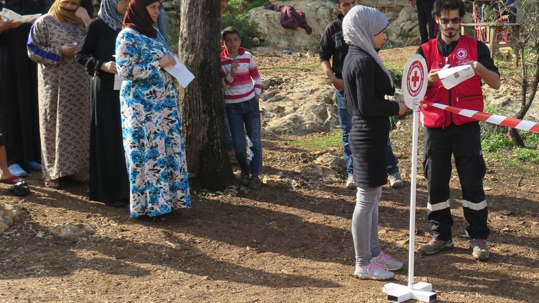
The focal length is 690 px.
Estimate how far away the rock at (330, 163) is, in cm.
797.7
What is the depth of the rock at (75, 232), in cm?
541.8
